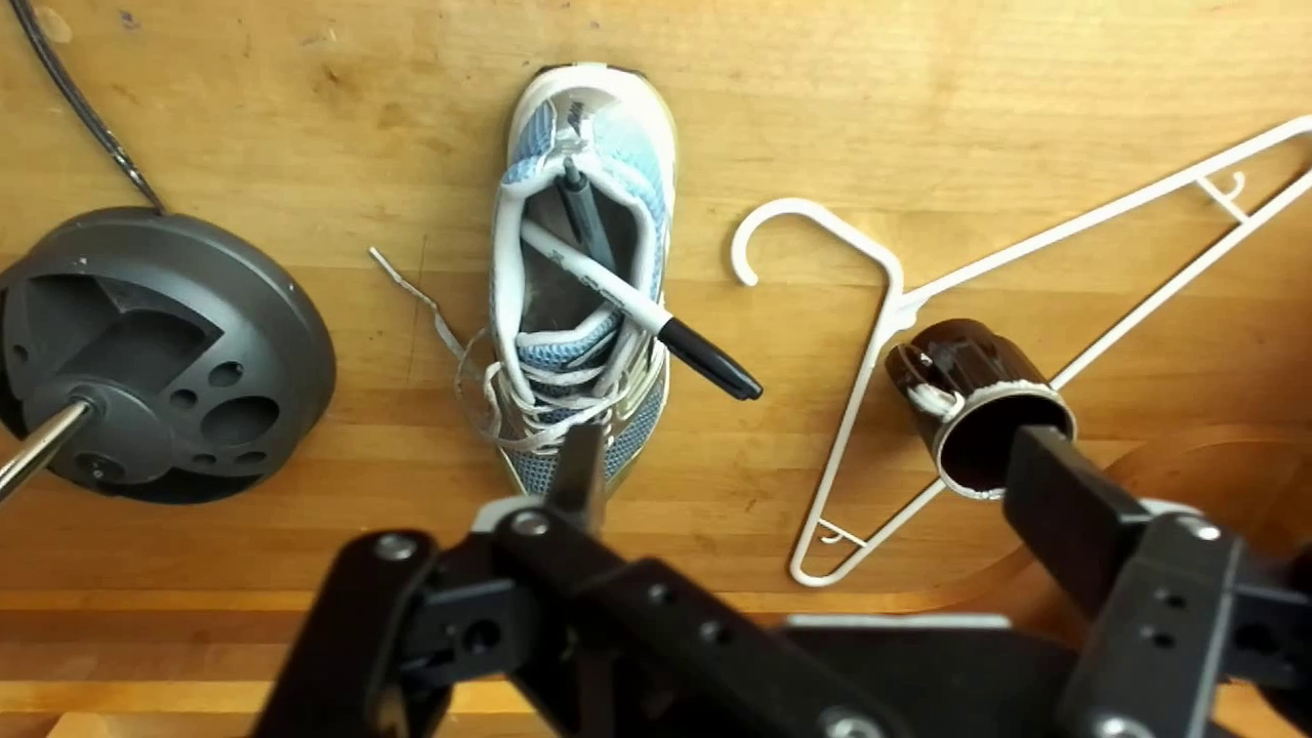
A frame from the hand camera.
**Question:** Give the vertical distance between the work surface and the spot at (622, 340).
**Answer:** Measured up from the work surface, the spot at (622, 340) is at 10.0 cm.

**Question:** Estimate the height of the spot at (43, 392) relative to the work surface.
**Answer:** The spot at (43, 392) is 8.8 cm above the work surface.

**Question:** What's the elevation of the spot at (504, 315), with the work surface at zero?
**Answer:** Relative to the work surface, the height of the spot at (504, 315) is 9.8 cm.

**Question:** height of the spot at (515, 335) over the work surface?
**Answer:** The spot at (515, 335) is 9.9 cm above the work surface.

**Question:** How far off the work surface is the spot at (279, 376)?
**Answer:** The spot at (279, 376) is 5.3 cm above the work surface.

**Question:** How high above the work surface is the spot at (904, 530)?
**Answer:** The spot at (904, 530) is 0.0 cm above the work surface.

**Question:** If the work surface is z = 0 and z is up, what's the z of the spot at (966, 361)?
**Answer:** The spot at (966, 361) is 5.3 cm above the work surface.

